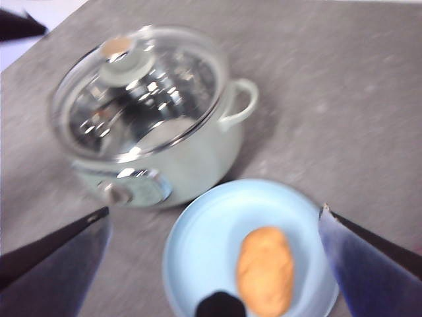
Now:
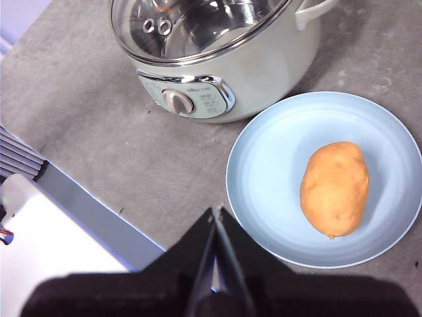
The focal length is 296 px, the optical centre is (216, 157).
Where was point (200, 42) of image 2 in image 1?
[137, 133]
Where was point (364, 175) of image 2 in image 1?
[288, 258]
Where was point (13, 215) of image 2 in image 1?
out of view
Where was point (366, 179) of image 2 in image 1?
[291, 261]
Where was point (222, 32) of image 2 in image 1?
[158, 123]
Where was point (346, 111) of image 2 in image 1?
[270, 197]
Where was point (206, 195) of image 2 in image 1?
[144, 285]
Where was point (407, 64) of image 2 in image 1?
[314, 155]
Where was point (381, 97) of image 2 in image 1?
[297, 183]
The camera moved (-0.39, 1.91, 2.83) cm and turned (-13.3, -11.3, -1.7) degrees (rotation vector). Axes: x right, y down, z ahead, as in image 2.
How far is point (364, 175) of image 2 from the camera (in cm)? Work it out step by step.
In image 1: (288, 258)
Lens distortion: small
Without the rotation = (288, 258) rotated by (13.3, 11.3, 1.7) degrees = (346, 193)
Disparity in x = 346 − 364 = -18 px
Pixels from centre = 346 − 216 = 130 px
Depth = (focal length × move right − pixels from centre × move ahead) ÷ disparity = (296 × (-0.39) − 130 × 2.83) ÷ (-18) = (-115.44 − 367.9) ÷ (-18) = -483.34 ÷ (-18) = 26.9 cm
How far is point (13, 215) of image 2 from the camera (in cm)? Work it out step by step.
In image 1: out of view, so can't triangulate
Estimated depth ≈ 47.7 cm
